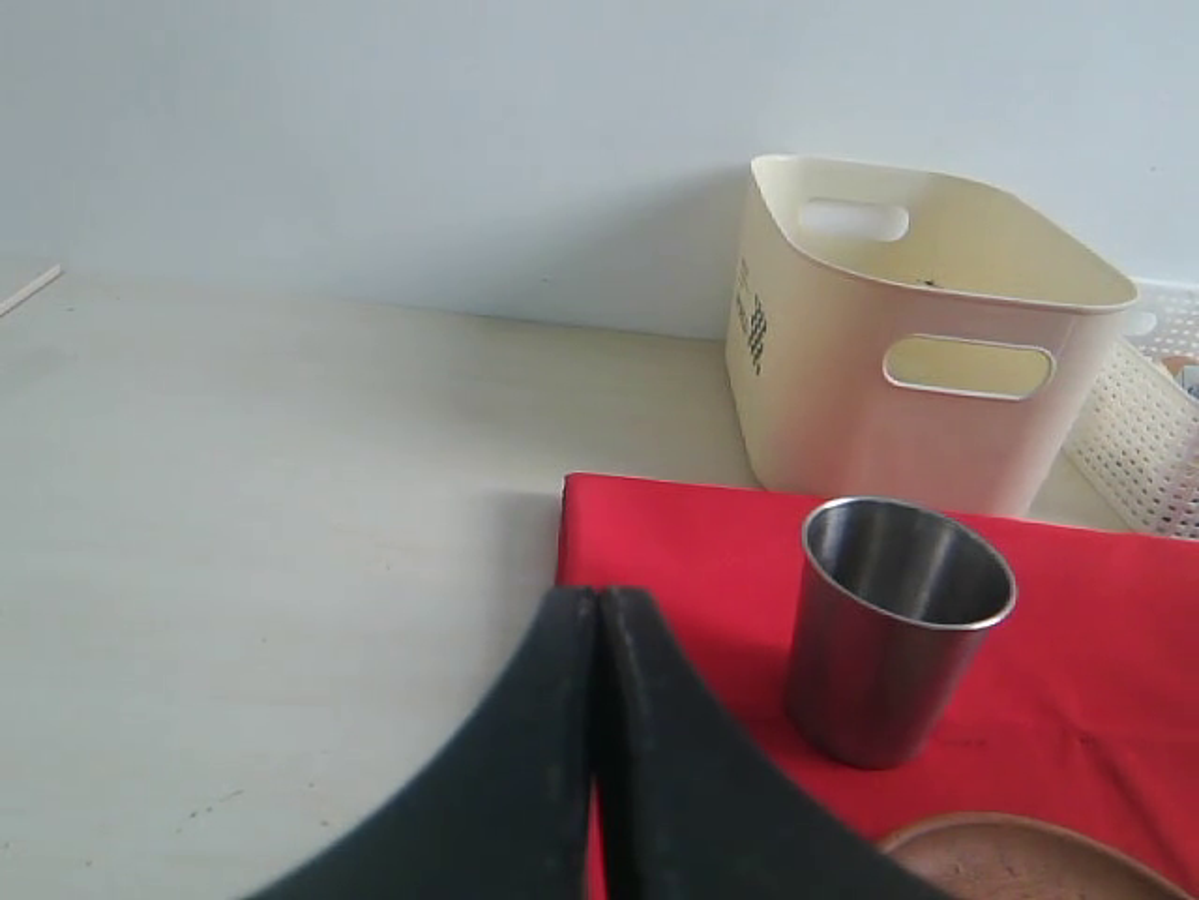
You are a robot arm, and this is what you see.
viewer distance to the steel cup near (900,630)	305 mm
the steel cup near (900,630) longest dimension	98 mm
